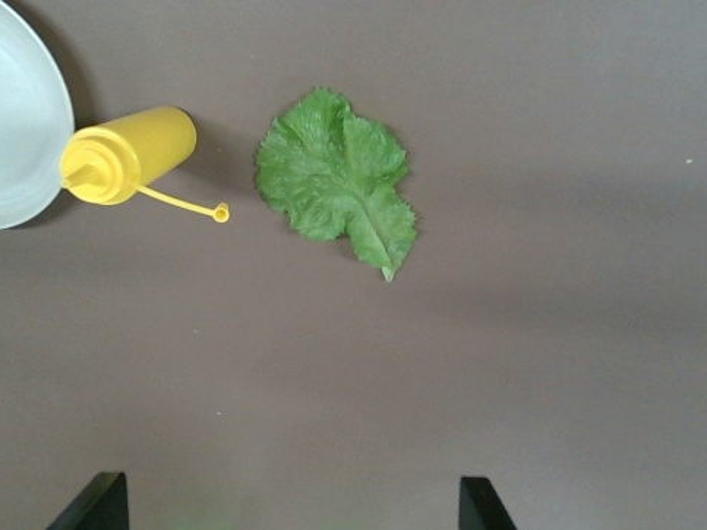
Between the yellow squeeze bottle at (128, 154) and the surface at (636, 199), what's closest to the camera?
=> the yellow squeeze bottle at (128, 154)
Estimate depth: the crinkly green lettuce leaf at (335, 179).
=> ~46.6 centimetres
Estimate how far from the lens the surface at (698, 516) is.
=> ~62.0 centimetres
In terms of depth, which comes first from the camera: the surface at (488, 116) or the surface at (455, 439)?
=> the surface at (488, 116)
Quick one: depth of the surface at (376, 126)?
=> ~44.5 centimetres
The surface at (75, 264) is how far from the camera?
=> ~51.4 centimetres
